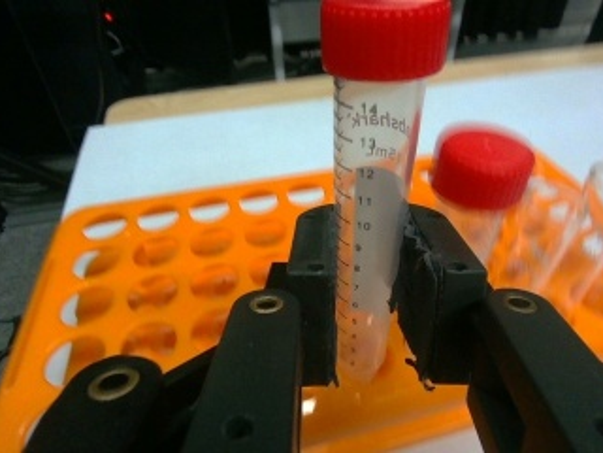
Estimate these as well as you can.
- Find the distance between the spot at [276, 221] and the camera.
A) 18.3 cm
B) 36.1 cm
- A) 18.3 cm
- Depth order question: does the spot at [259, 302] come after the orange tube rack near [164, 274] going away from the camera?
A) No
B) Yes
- A) No
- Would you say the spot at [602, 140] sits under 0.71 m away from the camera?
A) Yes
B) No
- A) Yes
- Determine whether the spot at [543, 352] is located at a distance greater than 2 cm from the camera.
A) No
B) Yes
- B) Yes
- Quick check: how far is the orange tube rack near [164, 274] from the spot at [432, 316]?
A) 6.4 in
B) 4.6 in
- B) 4.6 in
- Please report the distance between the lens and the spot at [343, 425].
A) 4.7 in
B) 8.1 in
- A) 4.7 in
